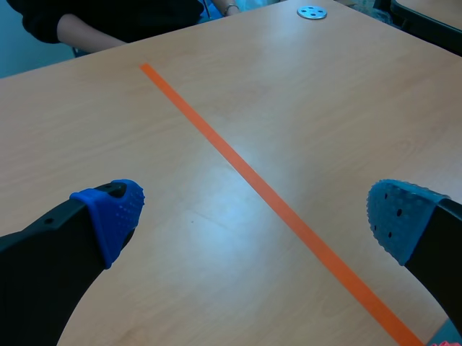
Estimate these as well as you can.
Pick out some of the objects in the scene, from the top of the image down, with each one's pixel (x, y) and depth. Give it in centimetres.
- round metal disc: [310, 11], 67.9 cm
- teal object: [20, 52], 81.9 cm
- orange tape strip: [386, 318], 28.0 cm

